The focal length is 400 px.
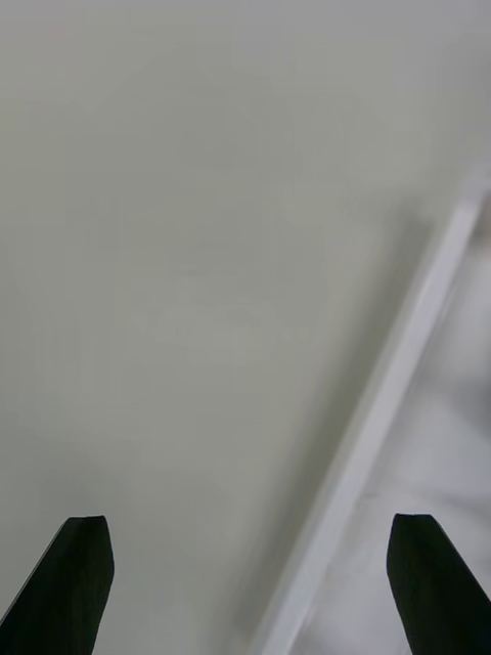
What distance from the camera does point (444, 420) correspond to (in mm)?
236

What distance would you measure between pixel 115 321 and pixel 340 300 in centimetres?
16.0

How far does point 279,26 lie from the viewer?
30.5 centimetres

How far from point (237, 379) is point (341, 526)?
109 millimetres

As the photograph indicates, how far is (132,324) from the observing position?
29.0 centimetres

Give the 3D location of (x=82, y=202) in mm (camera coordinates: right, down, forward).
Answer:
(-125, -100, 317)

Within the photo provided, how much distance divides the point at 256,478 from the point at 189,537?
58 millimetres

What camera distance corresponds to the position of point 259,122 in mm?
296

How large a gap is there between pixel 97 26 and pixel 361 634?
0.49m

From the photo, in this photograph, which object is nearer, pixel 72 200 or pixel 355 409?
pixel 355 409

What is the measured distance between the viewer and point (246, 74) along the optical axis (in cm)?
30.5

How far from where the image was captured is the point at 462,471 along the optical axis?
0.23 meters

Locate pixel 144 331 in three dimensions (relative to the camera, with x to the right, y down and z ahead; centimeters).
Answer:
(-6.8, 0.2, 28.8)

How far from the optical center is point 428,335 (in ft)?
0.81

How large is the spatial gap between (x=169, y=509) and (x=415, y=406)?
0.17 meters

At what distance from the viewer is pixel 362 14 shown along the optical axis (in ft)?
0.96

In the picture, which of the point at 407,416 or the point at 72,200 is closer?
the point at 407,416

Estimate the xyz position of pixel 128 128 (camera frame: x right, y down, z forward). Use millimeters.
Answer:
(-89, -160, 319)

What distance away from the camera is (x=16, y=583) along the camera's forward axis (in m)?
0.28

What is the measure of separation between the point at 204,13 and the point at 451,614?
0.40 m
